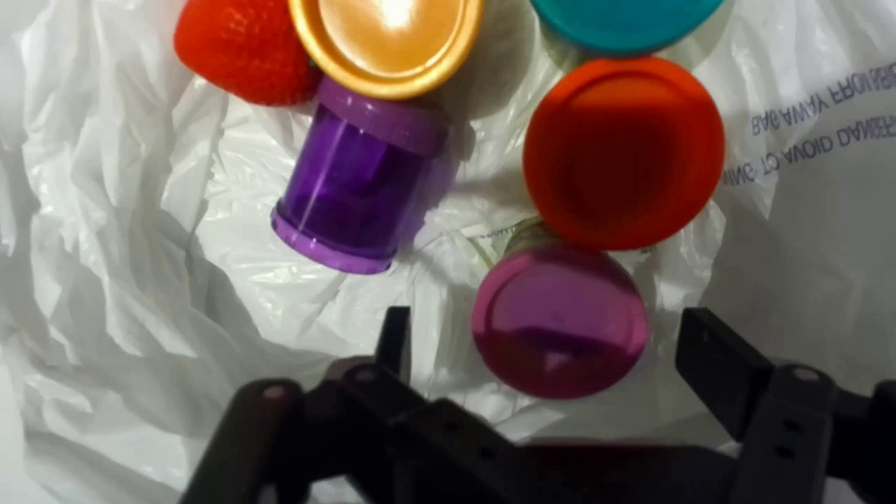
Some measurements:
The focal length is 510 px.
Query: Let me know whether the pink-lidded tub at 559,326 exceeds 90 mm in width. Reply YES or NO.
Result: NO
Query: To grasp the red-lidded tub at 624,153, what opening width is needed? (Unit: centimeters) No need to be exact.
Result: 5 cm
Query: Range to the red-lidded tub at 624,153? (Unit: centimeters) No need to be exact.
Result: 14 cm
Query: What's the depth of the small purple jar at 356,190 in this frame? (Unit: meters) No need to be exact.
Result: 0.17 m
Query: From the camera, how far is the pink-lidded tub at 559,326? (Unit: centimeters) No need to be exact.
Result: 16 cm
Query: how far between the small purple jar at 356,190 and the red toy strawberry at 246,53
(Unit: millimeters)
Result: 52 mm
